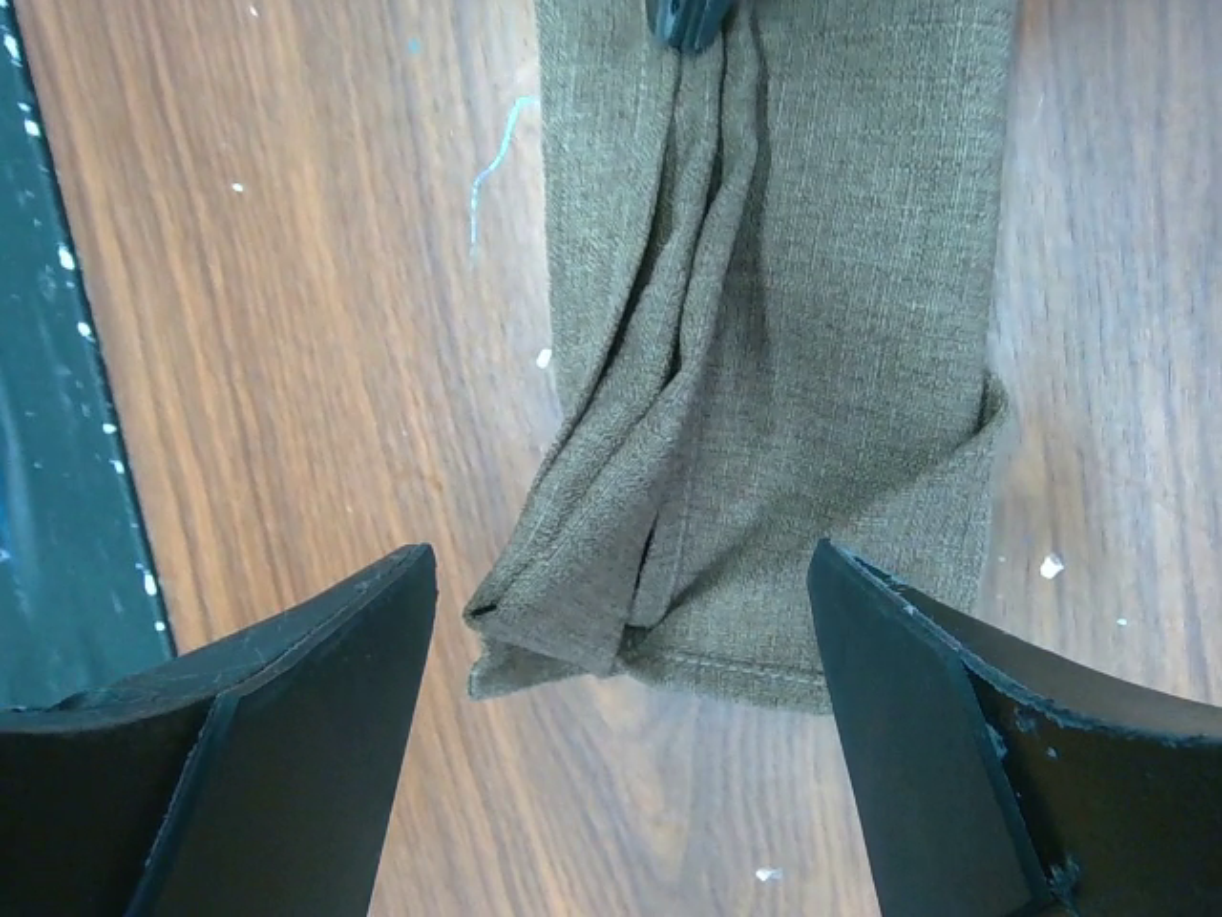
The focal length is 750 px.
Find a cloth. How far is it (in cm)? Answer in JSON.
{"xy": [774, 201], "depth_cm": 17.6}
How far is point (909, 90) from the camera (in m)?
0.161
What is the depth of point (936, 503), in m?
0.171
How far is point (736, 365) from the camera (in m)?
0.187
